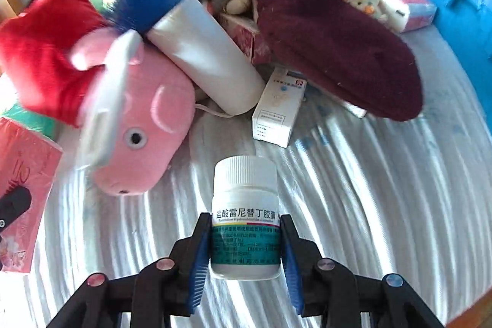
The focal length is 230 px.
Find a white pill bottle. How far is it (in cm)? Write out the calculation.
Pixel: (246, 239)
Opposite edges: (212, 218), (279, 218)
Apparent span = 279 - 212 = 67 px
Physical span ≈ 3.1 cm
Distance = focal length * physical span / apparent span = 230 * 3.1 / 67 = 10.6 cm
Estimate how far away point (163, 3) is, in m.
0.132
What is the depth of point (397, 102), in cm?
15.3
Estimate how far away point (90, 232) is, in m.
0.173
